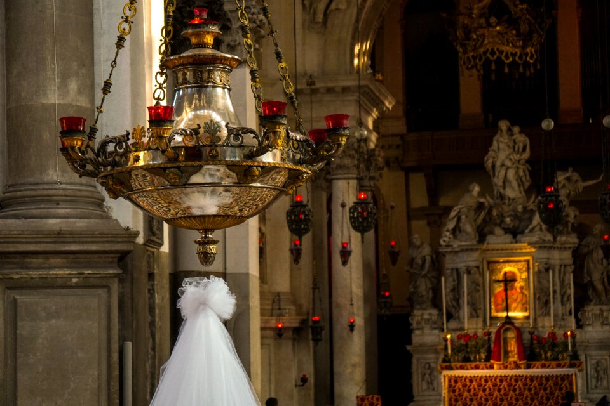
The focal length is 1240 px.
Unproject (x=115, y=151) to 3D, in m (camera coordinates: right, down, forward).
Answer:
(-0.83, -0.23, 5.44)

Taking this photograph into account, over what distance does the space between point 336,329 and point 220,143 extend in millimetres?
14589

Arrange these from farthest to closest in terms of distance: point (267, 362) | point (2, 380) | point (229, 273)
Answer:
point (267, 362) > point (229, 273) > point (2, 380)

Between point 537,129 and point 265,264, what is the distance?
857cm

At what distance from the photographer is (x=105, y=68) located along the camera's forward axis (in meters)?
7.70

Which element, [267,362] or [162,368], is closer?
[162,368]

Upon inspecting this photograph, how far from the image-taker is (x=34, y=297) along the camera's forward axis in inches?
277

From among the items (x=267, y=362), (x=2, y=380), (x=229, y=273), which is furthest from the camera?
(x=267, y=362)

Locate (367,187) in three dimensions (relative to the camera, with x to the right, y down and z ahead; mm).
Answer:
(1024, -255, 20203)

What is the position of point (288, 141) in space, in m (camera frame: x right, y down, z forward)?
(-0.07, -0.27, 5.46)

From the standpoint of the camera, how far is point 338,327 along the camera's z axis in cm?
1955

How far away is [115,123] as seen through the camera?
25.7 feet

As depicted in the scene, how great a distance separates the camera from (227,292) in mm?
7410

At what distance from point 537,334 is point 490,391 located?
131 centimetres

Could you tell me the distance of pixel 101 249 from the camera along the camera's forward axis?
7.08 metres

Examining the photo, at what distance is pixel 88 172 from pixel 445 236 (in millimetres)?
15734

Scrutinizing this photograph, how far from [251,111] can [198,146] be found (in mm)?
6891

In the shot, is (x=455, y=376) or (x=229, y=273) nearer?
(x=229, y=273)

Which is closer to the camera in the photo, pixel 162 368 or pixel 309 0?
pixel 162 368

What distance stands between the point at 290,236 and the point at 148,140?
1394cm

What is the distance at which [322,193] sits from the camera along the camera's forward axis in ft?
66.6

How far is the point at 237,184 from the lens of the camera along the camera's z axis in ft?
17.6

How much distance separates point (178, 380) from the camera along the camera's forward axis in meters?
6.93
